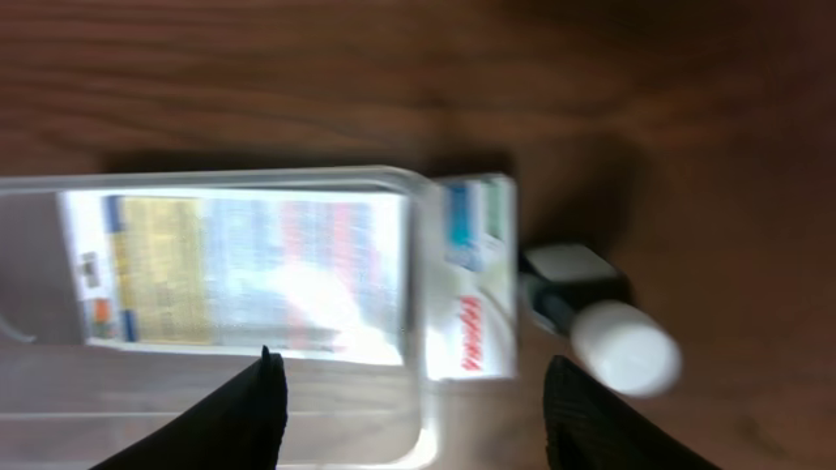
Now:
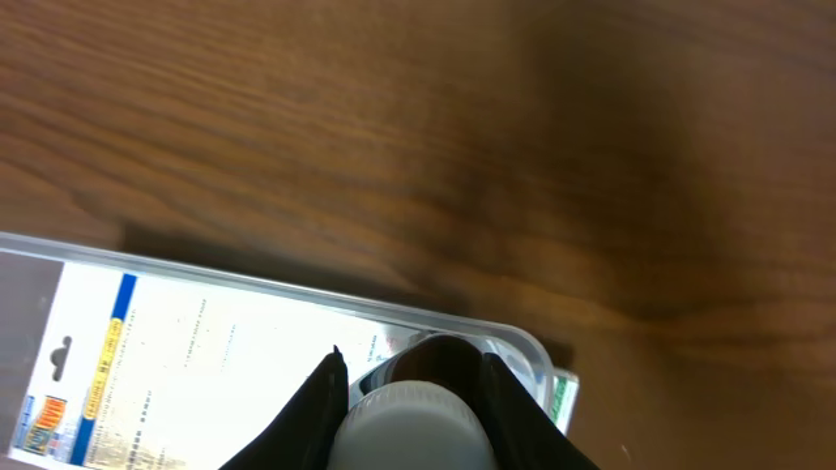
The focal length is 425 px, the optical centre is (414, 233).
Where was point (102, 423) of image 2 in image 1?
[140, 310]
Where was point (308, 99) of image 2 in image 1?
out of view
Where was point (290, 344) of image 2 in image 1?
[252, 217]
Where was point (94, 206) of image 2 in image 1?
[58, 141]
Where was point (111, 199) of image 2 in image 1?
[67, 131]
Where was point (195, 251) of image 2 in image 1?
[153, 158]
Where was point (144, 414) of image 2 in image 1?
[167, 300]
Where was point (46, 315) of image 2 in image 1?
[65, 240]
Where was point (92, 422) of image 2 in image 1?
[132, 311]
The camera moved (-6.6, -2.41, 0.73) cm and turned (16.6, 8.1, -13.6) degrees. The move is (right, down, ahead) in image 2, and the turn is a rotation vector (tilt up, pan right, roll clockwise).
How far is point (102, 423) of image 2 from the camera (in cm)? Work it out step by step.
Same point in image 1: (140, 310)
Lens distortion: small
With the camera's turn undone = (140, 310) rotated by (-16.6, -8.1, 13.6) degrees = (-12, 373)
Shift in x = -12 - 102 = -114 px
Pixels from centre = -12 - 414 = -426 px
Depth = (focal length * move right - pixels from centre * move ahead) / shift = (425 * (-6.6) - (-426) * 0.73) / (-114) = (-2805 - (-310.98)) / (-114) = -2494.02 / (-114) = 21.9 cm
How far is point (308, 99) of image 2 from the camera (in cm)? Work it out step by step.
Same point in image 1: out of view, so can't triangulate
Estimated depth ≈ 24.1 cm
